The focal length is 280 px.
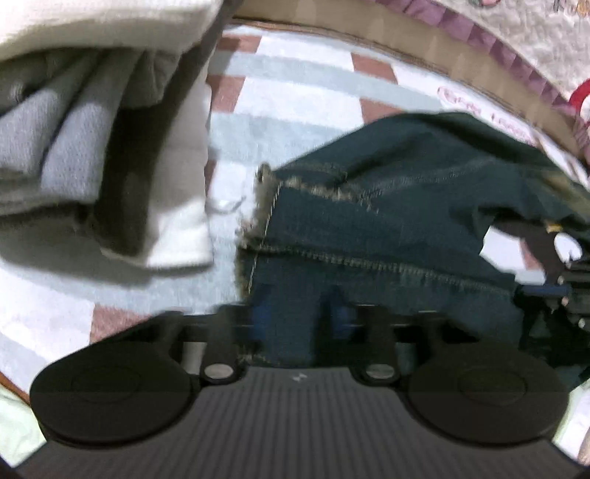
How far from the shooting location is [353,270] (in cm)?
17.2

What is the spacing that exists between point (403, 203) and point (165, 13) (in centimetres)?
20.0

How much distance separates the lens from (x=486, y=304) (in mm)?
175

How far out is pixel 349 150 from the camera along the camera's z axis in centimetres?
21.7

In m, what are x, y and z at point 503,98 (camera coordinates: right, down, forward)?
(0.459, -0.291, 0.434)

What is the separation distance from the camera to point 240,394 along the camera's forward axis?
5.3 centimetres

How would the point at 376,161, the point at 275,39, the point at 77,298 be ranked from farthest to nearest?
the point at 275,39, the point at 376,161, the point at 77,298

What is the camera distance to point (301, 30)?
0.374m

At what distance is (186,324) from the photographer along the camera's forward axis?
0.260ft

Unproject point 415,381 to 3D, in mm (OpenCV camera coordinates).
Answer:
(28, 36, 53)

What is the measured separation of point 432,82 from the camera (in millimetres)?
381

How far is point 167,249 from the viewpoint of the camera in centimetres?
16.2

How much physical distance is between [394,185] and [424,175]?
0.042 meters

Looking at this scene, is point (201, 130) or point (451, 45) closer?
point (201, 130)

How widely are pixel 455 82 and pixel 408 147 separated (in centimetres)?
33.1

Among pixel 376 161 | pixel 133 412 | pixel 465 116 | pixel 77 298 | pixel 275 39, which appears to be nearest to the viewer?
pixel 133 412

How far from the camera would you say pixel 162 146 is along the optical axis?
157 mm

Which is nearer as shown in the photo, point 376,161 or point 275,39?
point 376,161

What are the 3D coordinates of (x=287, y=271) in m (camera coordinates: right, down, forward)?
(-0.006, 0.026, 0.168)

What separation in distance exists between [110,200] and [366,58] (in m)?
0.408

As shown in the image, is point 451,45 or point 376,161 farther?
point 451,45

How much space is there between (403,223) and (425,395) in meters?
0.156

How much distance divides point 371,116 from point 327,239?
0.641 ft
